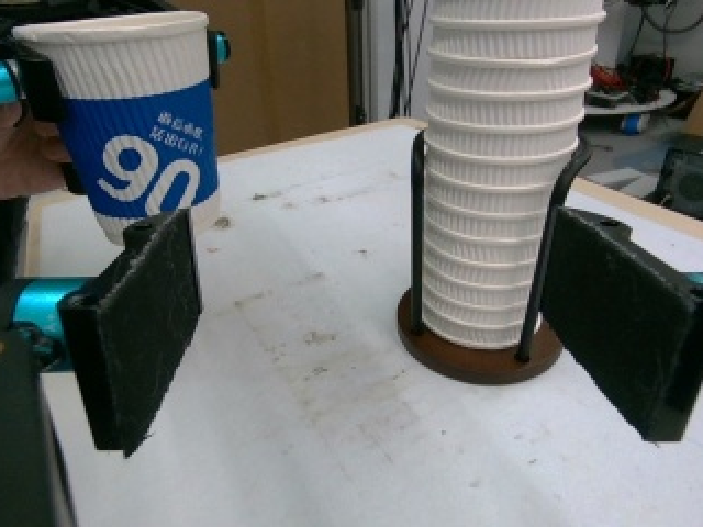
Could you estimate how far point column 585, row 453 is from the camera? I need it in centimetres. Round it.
24 centimetres
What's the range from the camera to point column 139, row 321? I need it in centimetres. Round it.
8 centimetres
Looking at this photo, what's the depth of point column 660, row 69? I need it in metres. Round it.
2.83 metres
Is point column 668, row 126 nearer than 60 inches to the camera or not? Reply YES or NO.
NO
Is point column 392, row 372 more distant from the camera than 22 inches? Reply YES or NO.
NO
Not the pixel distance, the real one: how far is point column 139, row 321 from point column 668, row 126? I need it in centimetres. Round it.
331 centimetres
